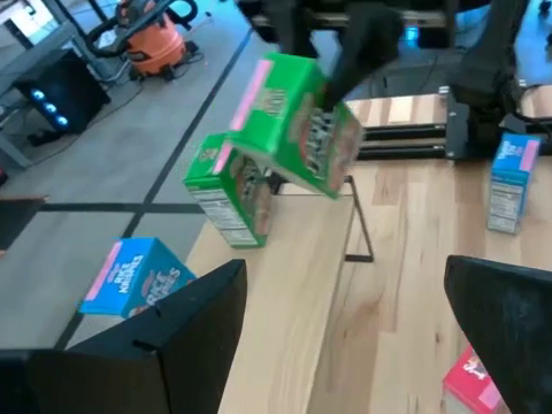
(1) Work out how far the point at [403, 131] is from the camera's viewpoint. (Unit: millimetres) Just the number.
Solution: 683
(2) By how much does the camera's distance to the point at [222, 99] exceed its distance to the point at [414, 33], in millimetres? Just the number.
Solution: 2501
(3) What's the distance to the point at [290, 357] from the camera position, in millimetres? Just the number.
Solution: 350
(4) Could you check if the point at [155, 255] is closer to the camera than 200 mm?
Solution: no
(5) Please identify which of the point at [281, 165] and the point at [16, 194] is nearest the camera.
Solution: point at [281, 165]
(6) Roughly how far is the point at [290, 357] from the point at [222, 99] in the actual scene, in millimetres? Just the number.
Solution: 2637
